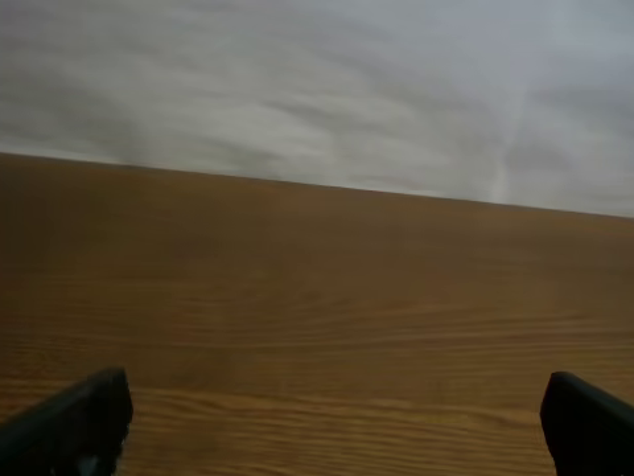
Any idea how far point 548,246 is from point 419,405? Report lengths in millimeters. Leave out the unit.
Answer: 345
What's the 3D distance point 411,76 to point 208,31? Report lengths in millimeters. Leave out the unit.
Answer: 269
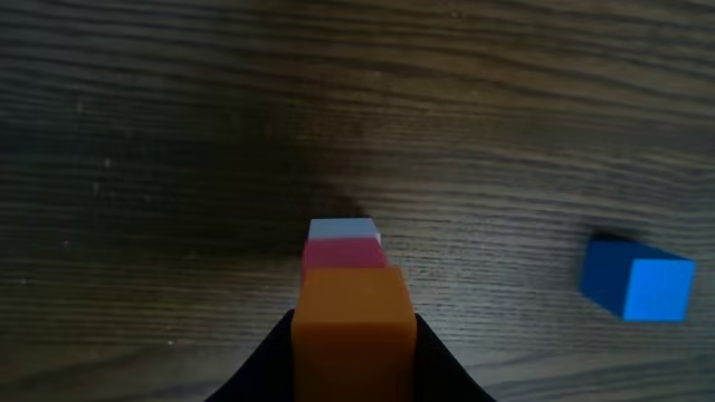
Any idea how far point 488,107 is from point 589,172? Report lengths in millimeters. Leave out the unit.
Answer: 55
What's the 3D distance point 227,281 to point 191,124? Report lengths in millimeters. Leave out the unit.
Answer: 67
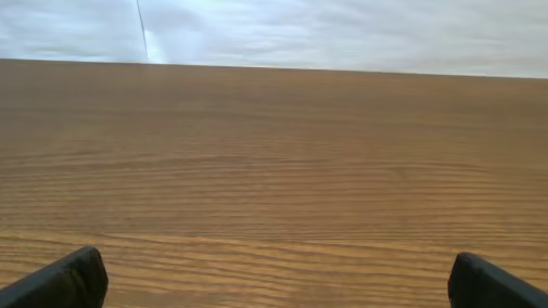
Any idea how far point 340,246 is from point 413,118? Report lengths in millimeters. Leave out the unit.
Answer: 265
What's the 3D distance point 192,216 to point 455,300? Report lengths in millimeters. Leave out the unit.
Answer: 275
